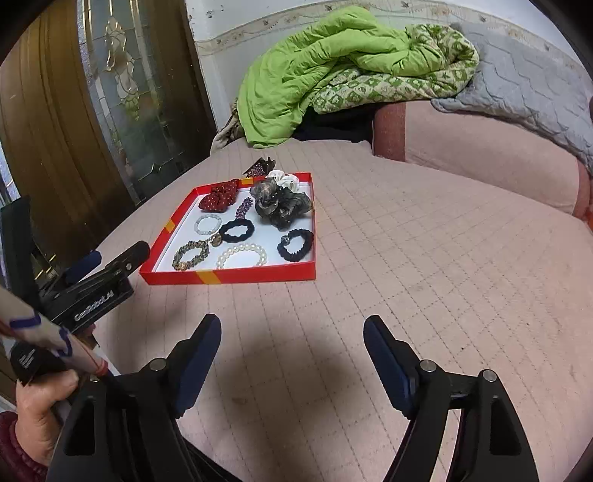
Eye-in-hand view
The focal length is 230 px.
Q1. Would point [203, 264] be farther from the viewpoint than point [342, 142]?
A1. No

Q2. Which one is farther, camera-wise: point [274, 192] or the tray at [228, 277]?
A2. point [274, 192]

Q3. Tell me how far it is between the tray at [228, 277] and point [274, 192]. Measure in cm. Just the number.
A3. 15.3

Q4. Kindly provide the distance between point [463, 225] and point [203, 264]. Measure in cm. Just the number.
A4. 44.0

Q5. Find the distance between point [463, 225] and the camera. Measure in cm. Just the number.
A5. 33.6

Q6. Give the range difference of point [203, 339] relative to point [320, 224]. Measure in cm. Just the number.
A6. -28.9

